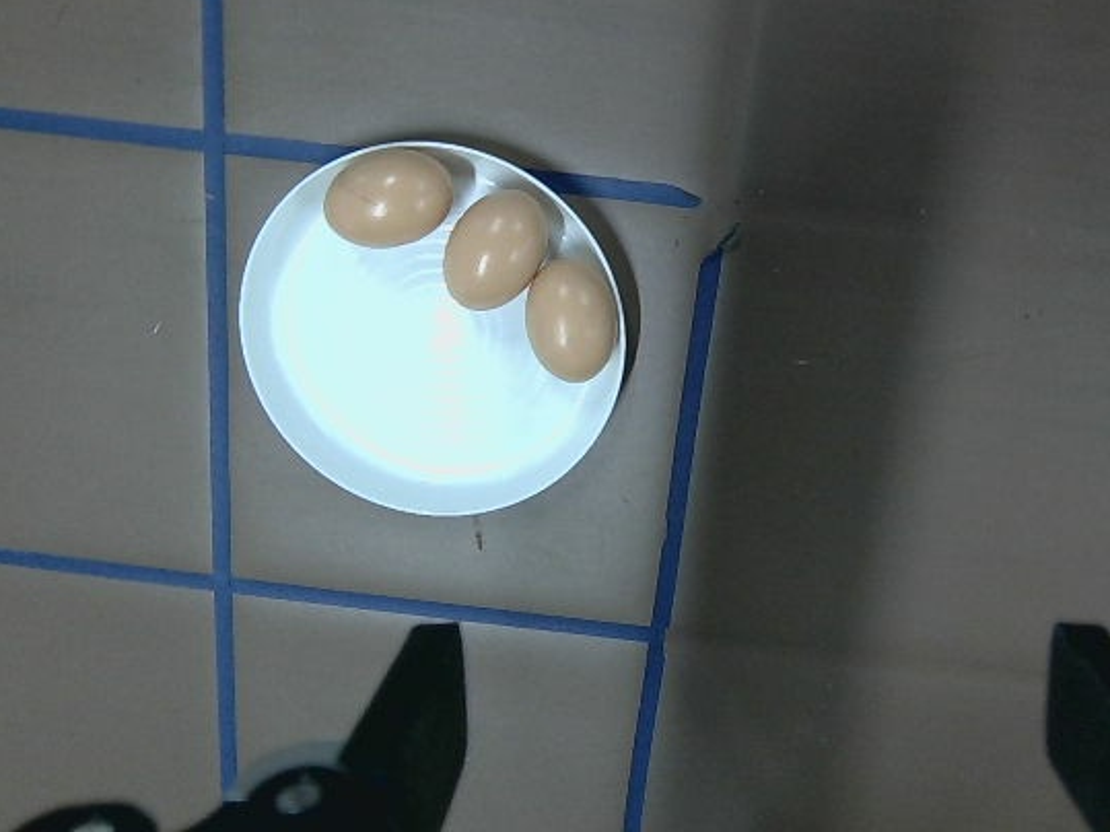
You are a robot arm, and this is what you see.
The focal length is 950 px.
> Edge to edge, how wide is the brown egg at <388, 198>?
Approx. 2.1 inches.
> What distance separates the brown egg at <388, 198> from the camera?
Approx. 16.1 inches.
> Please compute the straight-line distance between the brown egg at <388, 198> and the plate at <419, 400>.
Approx. 4.3 inches.
